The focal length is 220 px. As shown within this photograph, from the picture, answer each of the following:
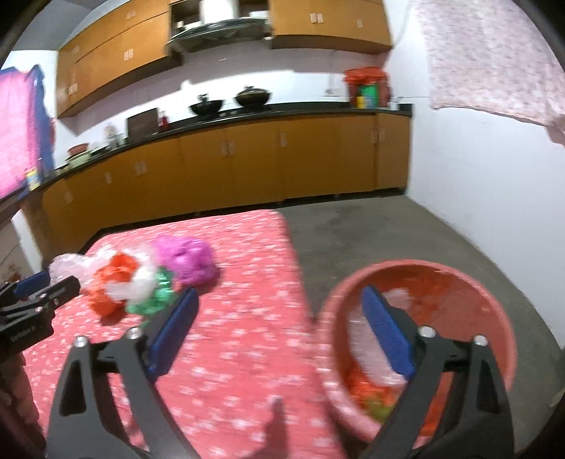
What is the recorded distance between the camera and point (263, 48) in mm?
1532

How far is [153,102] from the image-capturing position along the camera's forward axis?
164.1 cm

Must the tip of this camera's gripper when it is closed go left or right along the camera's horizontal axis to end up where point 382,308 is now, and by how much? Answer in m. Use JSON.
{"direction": "right", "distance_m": 0.045}

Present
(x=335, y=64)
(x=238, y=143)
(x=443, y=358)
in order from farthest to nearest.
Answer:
(x=335, y=64) > (x=238, y=143) > (x=443, y=358)

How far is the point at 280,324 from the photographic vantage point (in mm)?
228

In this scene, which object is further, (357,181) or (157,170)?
(357,181)

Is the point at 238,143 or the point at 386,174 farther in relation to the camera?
the point at 386,174

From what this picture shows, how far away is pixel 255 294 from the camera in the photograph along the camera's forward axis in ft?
0.902

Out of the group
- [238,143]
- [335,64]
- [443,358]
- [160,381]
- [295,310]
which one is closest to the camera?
[443,358]

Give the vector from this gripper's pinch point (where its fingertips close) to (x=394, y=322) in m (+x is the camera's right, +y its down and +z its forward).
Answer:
(0.046, 0.002, -0.054)

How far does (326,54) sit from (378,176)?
1.341 metres

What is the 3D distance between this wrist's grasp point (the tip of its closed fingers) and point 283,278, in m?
0.172

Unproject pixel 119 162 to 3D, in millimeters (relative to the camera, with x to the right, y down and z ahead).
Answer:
(-1364, -576, 1395)

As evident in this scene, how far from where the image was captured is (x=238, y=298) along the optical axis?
27.1 centimetres

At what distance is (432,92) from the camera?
1072 millimetres

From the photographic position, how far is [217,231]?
1.450 ft

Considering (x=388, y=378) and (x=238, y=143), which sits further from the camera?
(x=238, y=143)

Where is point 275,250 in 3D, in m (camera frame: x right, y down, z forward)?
(-0.009, 0.033, 0.363)

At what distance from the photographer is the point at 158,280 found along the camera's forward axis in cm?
25.1

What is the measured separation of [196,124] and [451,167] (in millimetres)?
1854

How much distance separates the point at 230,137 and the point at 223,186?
0.381 meters

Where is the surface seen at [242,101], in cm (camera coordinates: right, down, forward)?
(-30.9, -103.6, 150.7)

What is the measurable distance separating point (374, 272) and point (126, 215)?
6.762ft

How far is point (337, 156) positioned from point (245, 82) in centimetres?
113.5

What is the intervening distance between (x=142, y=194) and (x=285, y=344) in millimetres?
1851

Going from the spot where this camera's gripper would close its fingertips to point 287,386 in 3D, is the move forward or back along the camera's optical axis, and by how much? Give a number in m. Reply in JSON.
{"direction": "forward", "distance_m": 0.032}

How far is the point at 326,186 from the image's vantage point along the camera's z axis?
5.581 feet
